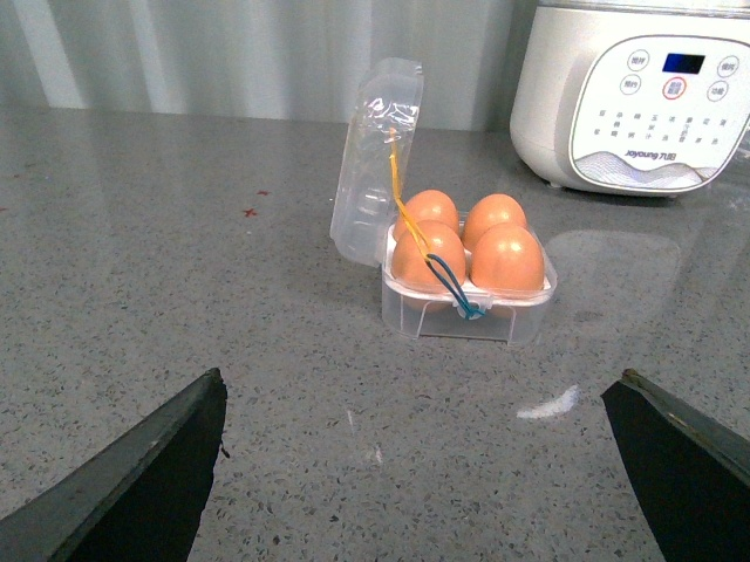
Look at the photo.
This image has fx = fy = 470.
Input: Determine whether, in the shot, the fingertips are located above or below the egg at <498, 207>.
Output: below
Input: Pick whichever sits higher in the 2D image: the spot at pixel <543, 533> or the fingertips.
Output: the fingertips
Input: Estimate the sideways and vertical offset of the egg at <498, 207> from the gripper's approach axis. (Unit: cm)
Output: 7 cm right and 3 cm down
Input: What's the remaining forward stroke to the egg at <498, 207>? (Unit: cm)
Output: about 20 cm
